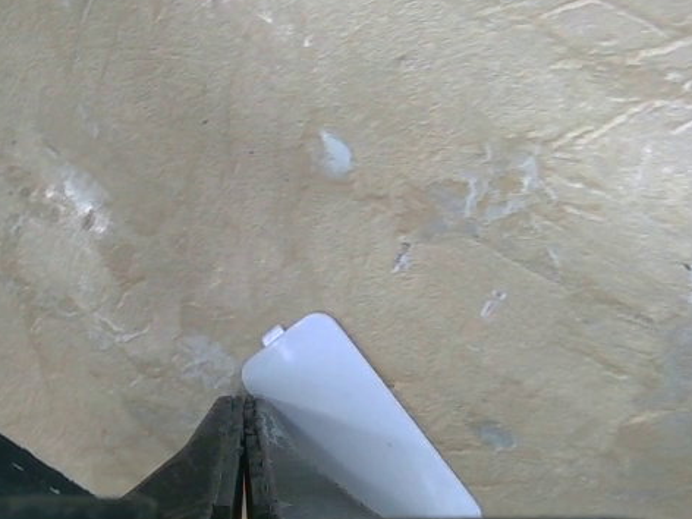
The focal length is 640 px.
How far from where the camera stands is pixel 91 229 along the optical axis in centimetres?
14.7

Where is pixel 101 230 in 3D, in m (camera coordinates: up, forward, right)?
(0.007, 0.147, -0.059)

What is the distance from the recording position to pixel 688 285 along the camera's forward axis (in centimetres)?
13.3

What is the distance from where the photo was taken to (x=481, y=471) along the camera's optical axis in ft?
0.473

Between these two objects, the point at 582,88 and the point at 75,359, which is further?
the point at 75,359

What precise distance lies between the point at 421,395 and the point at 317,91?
2.73 inches

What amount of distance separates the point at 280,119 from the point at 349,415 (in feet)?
0.221

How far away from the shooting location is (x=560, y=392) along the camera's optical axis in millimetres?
139

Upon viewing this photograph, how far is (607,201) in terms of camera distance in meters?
0.132

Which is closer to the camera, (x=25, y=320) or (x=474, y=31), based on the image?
(x=474, y=31)

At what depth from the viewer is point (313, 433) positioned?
0.146m

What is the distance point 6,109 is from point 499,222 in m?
0.116

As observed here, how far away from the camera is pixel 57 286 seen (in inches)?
5.95

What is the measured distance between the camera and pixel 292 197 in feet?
0.459

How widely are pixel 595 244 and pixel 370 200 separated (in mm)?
45

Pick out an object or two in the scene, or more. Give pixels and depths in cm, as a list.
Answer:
- flat white cover plate (361,427): 14.5 cm

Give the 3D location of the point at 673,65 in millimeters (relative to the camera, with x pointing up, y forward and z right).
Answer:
(35, 127, 59)
